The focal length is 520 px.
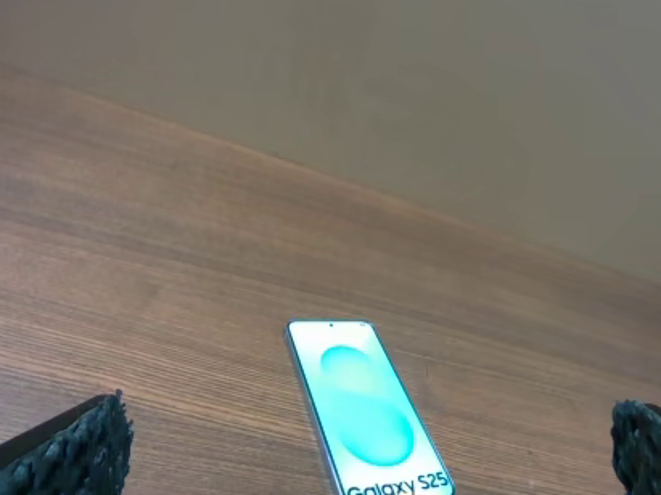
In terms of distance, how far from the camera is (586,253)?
0.657m

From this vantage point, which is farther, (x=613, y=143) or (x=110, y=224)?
(x=613, y=143)

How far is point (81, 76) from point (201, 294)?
13.45 inches

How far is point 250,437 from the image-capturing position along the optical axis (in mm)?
293

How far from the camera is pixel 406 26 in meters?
0.527

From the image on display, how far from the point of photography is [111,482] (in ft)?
0.311

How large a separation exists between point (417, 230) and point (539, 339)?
17.8 cm

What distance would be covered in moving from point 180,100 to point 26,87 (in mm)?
147

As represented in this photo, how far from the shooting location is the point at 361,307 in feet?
1.387

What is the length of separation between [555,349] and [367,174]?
287 mm

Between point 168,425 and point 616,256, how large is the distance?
60.1cm

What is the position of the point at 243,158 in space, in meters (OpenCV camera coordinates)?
(-0.093, -0.098, 0.582)

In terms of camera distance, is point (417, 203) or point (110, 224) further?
point (417, 203)

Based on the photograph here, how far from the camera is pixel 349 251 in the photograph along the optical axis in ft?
1.613

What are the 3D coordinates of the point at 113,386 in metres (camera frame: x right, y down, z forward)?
(-0.117, 0.075, 0.295)

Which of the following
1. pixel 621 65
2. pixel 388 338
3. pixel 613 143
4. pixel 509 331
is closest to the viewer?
pixel 388 338

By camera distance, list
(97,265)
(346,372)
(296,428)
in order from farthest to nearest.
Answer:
(97,265) > (346,372) > (296,428)

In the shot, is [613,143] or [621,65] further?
[613,143]

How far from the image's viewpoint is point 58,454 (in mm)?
80

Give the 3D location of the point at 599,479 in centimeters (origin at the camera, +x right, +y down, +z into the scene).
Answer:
(18.6, 16.1, 34.3)

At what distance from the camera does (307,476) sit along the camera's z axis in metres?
0.283

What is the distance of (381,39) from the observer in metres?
0.535

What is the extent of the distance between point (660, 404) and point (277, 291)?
355 millimetres
